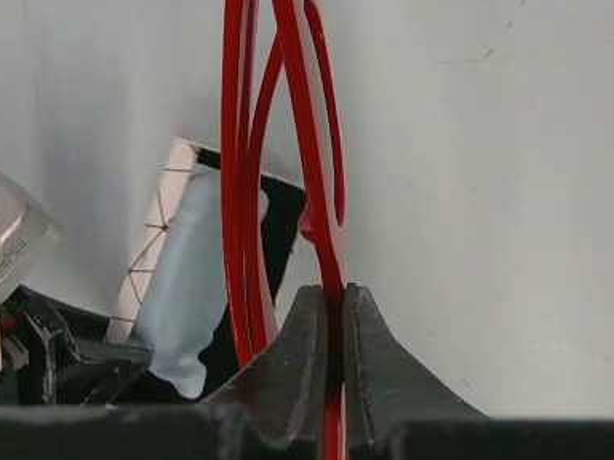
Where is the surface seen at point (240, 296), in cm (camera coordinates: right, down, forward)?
(-1.5, 1.5, 14.7)

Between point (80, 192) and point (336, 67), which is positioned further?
point (80, 192)

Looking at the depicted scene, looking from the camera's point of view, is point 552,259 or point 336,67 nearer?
point 552,259

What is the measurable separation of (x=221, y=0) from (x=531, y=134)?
0.20m

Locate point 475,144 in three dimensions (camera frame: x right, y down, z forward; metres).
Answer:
(0.095, -0.048, 0.348)

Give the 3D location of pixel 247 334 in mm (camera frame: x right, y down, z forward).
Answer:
(-14, 25, 149)

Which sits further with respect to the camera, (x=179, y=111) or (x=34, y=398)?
(x=179, y=111)

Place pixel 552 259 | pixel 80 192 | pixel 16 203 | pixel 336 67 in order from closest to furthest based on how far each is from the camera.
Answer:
pixel 16 203
pixel 552 259
pixel 336 67
pixel 80 192

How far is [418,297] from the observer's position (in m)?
0.35

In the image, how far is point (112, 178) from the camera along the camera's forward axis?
40.7 cm

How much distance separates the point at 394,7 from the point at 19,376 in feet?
0.90

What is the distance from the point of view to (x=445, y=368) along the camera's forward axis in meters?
0.35

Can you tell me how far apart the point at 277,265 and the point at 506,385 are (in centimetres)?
14.7

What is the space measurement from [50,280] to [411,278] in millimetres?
236

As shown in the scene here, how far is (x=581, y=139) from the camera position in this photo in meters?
0.33

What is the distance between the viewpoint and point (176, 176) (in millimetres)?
389

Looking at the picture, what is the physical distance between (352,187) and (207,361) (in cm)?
13.4

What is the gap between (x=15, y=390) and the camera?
0.879 ft

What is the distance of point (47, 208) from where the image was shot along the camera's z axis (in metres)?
0.42

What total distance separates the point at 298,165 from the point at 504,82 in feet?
0.42

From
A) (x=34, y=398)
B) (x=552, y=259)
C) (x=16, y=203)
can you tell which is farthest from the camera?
(x=552, y=259)

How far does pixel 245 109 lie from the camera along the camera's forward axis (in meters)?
0.14

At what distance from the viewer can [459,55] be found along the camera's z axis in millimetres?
351
